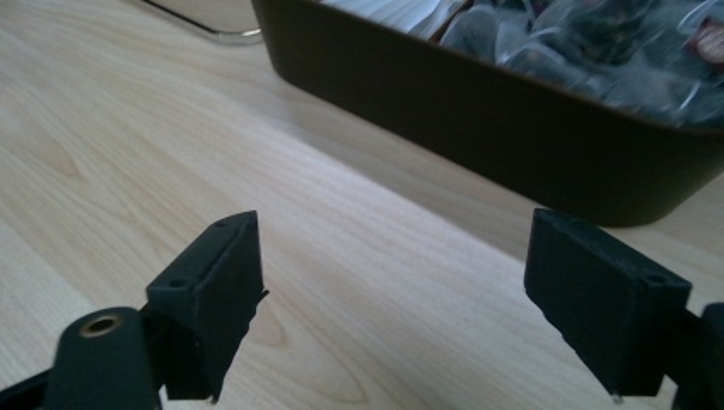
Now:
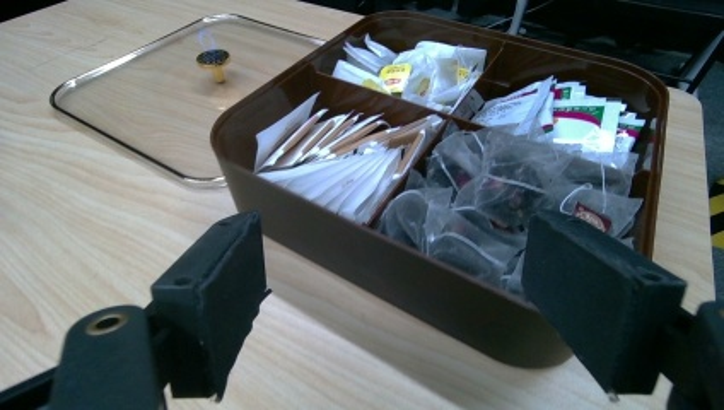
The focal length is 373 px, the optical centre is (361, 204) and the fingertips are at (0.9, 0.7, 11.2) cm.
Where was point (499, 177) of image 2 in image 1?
out of view
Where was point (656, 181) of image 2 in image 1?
out of view
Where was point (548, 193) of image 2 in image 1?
[659, 13]
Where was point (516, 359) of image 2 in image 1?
[597, 213]
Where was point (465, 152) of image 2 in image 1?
out of view
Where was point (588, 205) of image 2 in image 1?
[721, 22]
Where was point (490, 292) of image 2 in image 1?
[589, 106]
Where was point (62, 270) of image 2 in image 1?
[92, 122]
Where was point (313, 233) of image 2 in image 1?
[359, 67]
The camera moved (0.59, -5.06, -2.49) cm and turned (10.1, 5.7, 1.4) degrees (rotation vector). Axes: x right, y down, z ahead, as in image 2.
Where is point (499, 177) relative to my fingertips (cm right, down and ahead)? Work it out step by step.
Match in image 1: out of view, so can't triangulate
Estimated depth ≈ 20.3 cm
Right of the camera = (x − centre x) × depth / focal length = (499 − 361) × 20.3 / 373 = 7.5 cm
Down from the camera = (y − centre y) × depth / focal length = (177 − 204) × 20.3 / 373 = -1.5 cm
Offset = (right, down, depth) − fingertips = (7.5, -1.5, 20.3) − (0.9, 0.7, 11.2) = (6.6, -2.2, 9.1) cm
Is that point where the fingertips would close? no
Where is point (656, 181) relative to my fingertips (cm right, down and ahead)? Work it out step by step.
Match in image 1: out of view, so can't triangulate
Estimated depth ≈ 20.4 cm
Right of the camera ≈ 16.4 cm
Down from the camera ≈ -1.3 cm
Offset = (right, down, depth) − fingertips = (16.4, -1.3, 20.4) − (0.9, 0.7, 11.2) = (15.5, -2.0, 9.2) cm
Is that point where the fingertips would close? no
